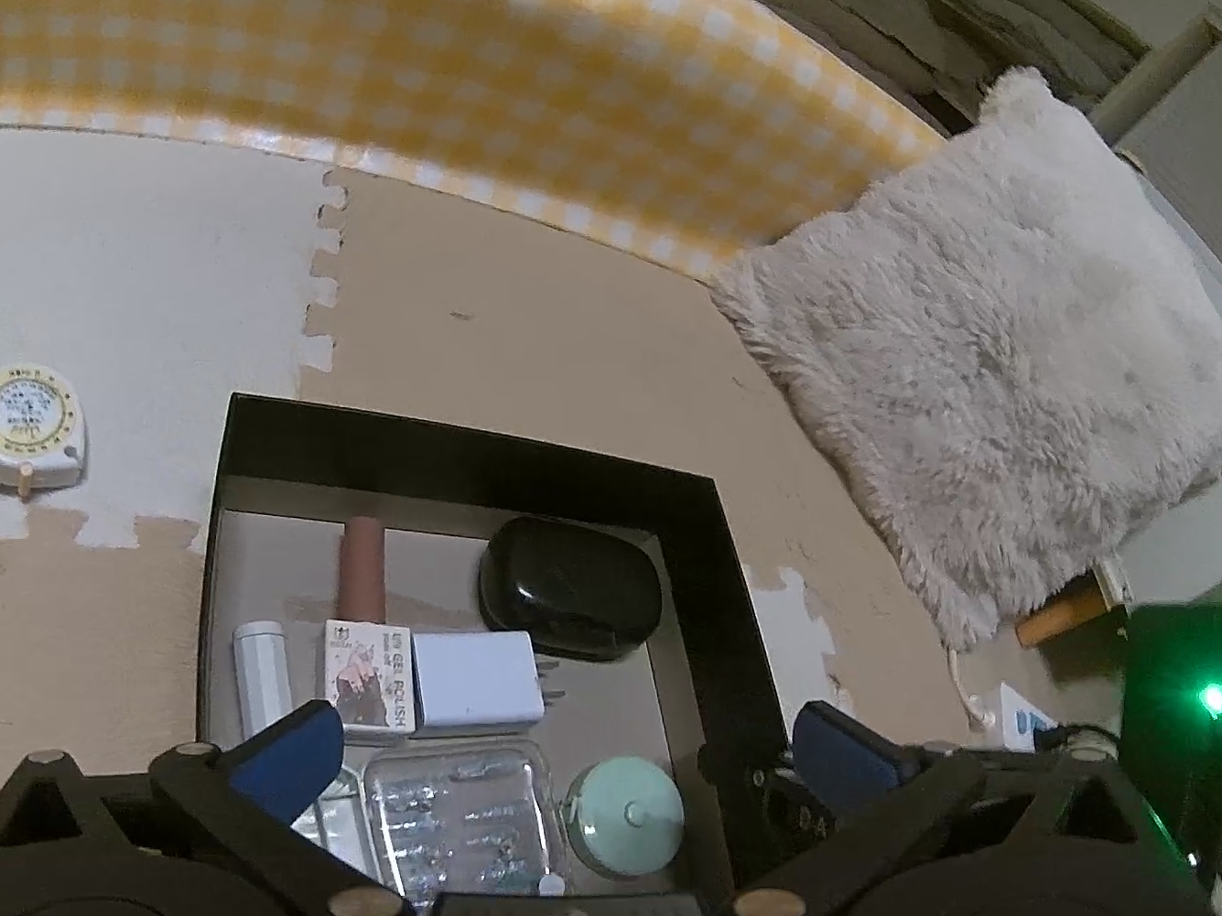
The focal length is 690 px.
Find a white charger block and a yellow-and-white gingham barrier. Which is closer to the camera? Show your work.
White charger block: pixel (475, 679), depth ≈ 24.1 cm
Yellow-and-white gingham barrier: pixel (490, 43), depth ≈ 32.0 cm
Compare the depths: 24.1 < 32.0
Closer: white charger block
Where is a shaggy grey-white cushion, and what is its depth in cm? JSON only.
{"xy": [1019, 373], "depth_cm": 38.2}
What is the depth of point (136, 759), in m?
0.190
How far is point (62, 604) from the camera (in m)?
0.198
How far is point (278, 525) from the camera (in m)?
0.254
